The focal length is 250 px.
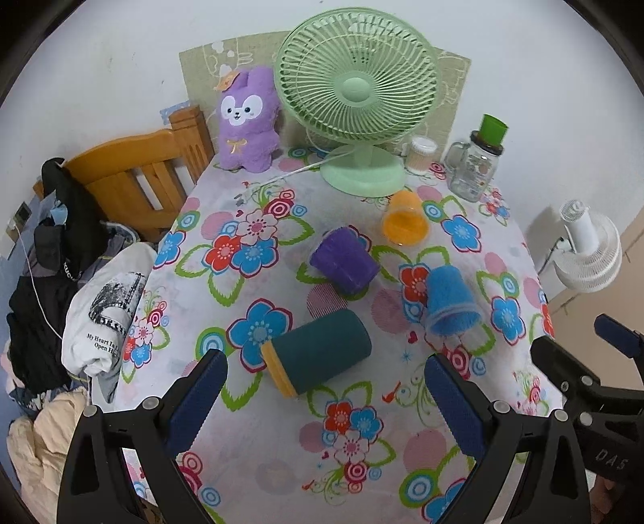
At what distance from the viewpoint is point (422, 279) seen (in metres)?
0.349

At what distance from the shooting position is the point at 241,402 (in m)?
0.261

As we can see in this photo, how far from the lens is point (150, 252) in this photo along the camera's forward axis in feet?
1.844

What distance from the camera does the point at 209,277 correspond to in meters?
0.346

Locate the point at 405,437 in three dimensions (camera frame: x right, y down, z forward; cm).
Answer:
(9.7, 18.6, 24.0)

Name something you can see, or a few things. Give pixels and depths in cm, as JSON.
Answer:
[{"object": "dark teal cup", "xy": [322, 355], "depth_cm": 24.3}, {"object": "green fan", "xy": [358, 101], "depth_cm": 24.5}, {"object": "flowered tablecloth", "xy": [250, 439], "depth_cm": 23.7}]

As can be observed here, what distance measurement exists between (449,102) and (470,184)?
0.642ft

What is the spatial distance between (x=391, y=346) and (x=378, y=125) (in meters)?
0.292

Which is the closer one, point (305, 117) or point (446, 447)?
point (446, 447)

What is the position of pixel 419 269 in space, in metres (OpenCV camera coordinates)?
(0.145, -0.018, 0.358)

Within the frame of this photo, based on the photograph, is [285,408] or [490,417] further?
[285,408]

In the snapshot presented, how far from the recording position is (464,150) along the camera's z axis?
38.0cm

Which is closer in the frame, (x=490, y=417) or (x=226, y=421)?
(x=490, y=417)

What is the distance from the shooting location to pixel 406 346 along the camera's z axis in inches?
11.75

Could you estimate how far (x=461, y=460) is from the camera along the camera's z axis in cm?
21.6

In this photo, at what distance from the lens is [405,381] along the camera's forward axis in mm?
275

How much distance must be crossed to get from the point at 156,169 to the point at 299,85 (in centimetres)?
51.1

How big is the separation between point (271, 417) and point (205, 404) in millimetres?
201
